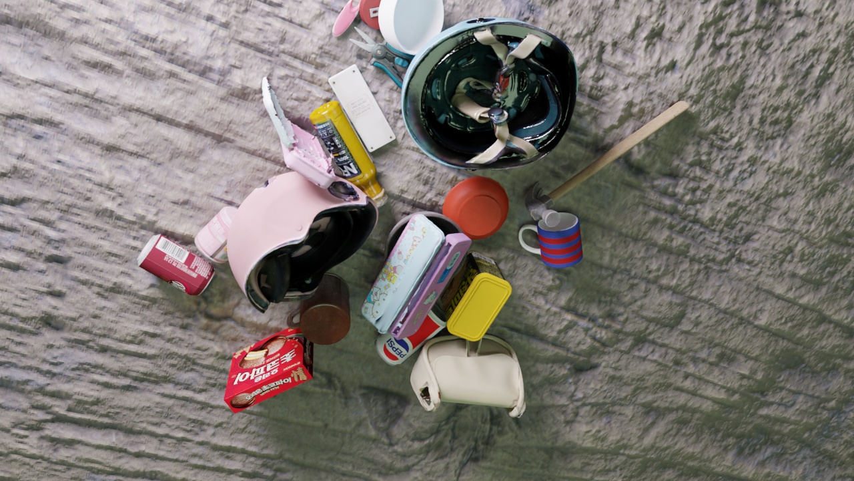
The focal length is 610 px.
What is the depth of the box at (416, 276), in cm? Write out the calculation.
Edge pixels: (439, 227), (381, 334)
Real span ≈ 20.8 cm
Span in the image = √((439 − 381)² + (334 − 227)²) = 122 px
Distance = focal length × real span ÷ span in the image = 610 × 20.8 ÷ 122 = 104.0 cm
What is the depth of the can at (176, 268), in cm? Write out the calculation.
Edge pixels: (143, 247), (209, 283)
Real span ≈ 12.7 cm
Span in the image = √((209 − 143)² + (283 − 247)²) = 75 px
Distance = focal length × real span ÷ span in the image = 610 × 12.7 ÷ 75 = 103.3 cm
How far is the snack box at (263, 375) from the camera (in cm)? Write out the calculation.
Edge pixels: (226, 386), (313, 347)
Real span ≈ 17.4 cm
Span in the image = √((313 − 226)² + (386 − 347)²) = 95 px
Distance = focal length × real span ÷ span in the image = 610 × 17.4 ÷ 95 = 111.7 cm
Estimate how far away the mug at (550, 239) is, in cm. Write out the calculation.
Edge pixels: (518, 239), (581, 239)
Real span ≈ 11.6 cm
Span in the image = 581 − 518 = 63 px
Distance = focal length × real span ÷ span in the image = 610 × 11.6 ÷ 63 = 112.3 cm
